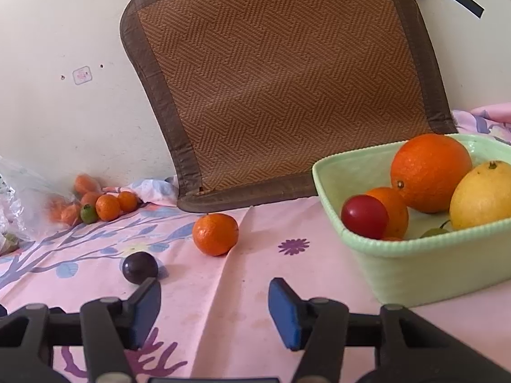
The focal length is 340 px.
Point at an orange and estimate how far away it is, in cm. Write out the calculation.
Pixel: (215, 233)
Opposite edges: (191, 235), (238, 235)
Size in the image = 238 - 191 = 47 px
Physical size ≈ 3.9 cm
Distance from the camera = focal length × physical size / size in the image = 340 × 3.9 / 47 = 28.2 cm
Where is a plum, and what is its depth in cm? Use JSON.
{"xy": [139, 267], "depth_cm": 26.2}
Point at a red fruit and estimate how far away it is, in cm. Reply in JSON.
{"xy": [363, 215], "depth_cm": 18.1}
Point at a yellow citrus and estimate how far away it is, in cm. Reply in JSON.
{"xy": [489, 195], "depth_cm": 14.6}
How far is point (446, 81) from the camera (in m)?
0.351
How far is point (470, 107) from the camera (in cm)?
35.3
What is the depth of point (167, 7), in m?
0.389
